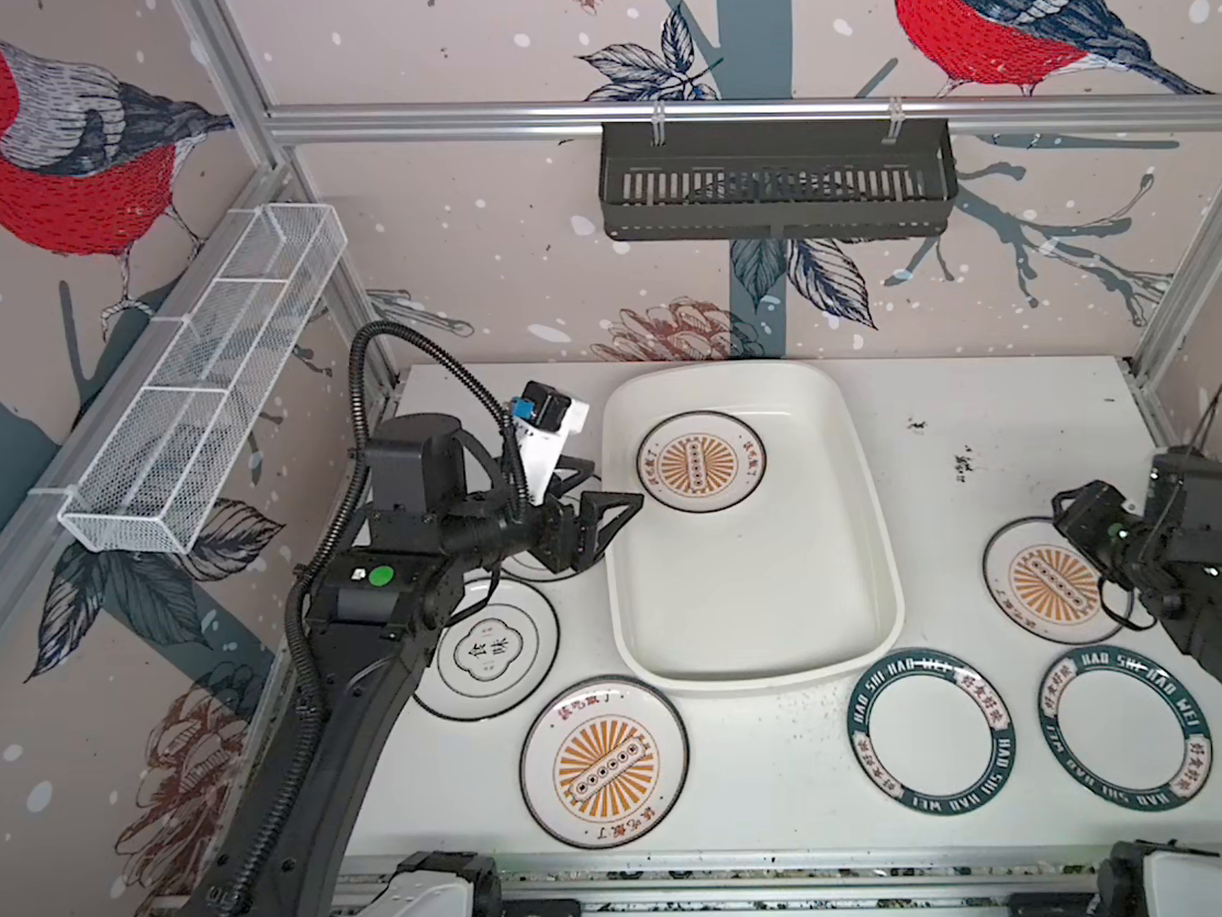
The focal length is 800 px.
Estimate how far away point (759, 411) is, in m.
1.162
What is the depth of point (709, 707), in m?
0.895
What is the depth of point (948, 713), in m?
0.890
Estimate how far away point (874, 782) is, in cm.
83.0
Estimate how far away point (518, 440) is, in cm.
62.3
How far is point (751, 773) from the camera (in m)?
0.847
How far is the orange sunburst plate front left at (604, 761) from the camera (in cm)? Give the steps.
Endpoints: (519, 761), (688, 761)
Physical size ≈ 18.2 cm
Apparent size = 688 - 519 = 169 px
Depth = focal length * physical size / apparent size = 800 * 18.2 / 169 = 86.2 cm
